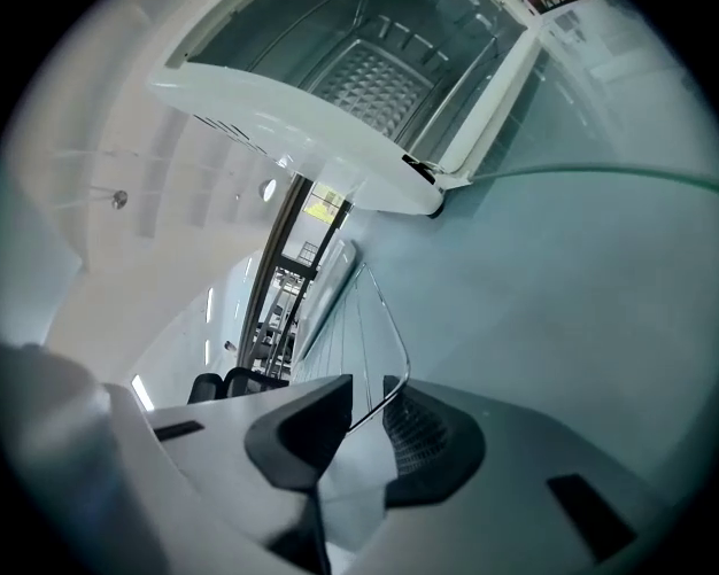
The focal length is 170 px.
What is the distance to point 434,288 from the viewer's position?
120 mm

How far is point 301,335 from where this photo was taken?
483mm

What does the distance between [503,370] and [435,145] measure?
0.224m

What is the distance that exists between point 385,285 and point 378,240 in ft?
0.325

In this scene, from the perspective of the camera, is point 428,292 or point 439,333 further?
point 428,292

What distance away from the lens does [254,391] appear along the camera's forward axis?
695mm

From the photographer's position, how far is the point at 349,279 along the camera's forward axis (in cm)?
30.0

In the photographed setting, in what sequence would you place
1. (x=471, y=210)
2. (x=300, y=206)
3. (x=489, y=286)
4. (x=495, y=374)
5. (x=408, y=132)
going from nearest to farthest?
(x=495, y=374), (x=489, y=286), (x=471, y=210), (x=408, y=132), (x=300, y=206)

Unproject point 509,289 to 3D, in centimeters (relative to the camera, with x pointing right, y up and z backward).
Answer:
(7.5, -0.1, -7.1)

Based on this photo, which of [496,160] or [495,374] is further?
[496,160]

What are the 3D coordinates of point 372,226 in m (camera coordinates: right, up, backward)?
(0.024, 0.111, -0.306)

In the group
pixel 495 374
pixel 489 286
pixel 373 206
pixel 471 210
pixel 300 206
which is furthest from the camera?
pixel 300 206

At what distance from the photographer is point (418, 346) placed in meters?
0.112

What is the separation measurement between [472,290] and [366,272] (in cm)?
16.8

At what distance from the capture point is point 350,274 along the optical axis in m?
0.304

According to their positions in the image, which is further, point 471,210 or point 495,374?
point 471,210

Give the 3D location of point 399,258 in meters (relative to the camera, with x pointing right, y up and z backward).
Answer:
(0.042, 0.031, -0.181)

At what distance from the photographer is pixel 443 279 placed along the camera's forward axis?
115 mm

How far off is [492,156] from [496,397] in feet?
0.563

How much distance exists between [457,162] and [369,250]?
18.7 cm

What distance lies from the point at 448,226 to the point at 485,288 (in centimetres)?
6.8

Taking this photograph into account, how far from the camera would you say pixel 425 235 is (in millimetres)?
154

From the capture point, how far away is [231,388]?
2.145 feet
